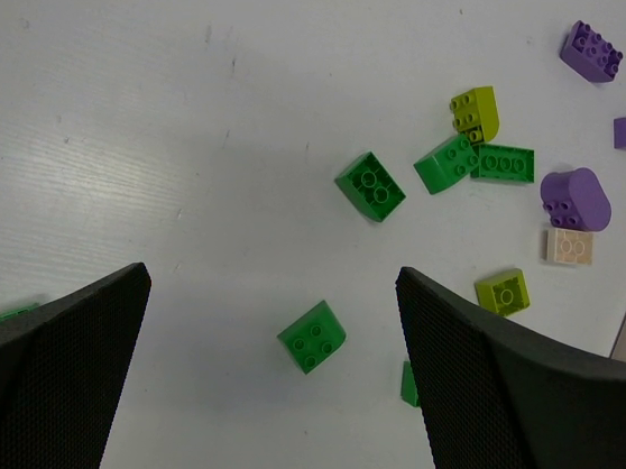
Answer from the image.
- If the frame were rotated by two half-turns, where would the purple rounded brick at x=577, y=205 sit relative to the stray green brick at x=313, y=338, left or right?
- right
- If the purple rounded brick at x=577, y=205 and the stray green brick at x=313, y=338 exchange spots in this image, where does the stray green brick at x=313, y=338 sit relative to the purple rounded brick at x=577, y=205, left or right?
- right
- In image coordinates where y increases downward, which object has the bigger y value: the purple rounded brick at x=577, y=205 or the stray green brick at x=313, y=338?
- the stray green brick
